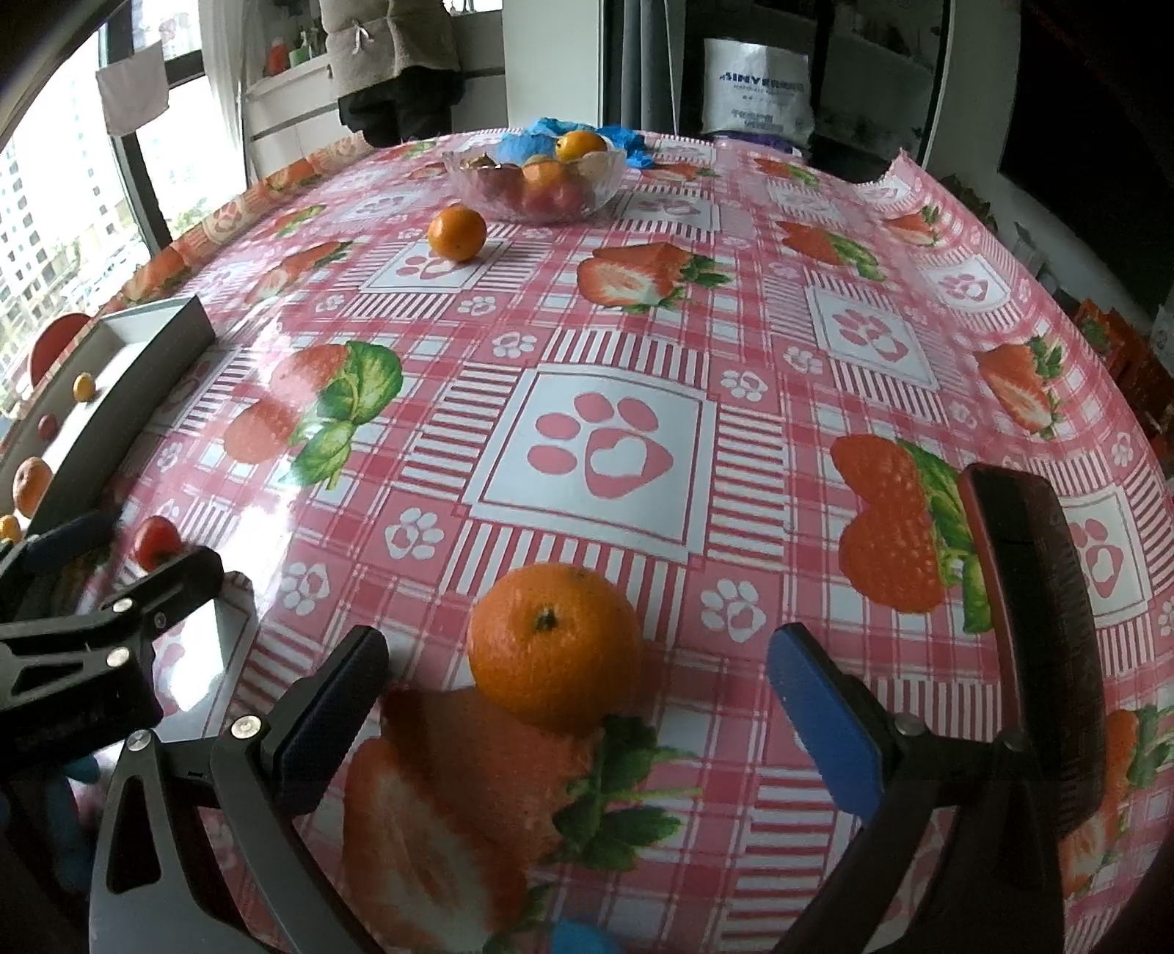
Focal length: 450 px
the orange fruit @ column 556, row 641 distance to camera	8.7 cm
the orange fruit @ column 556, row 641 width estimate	3.7 cm
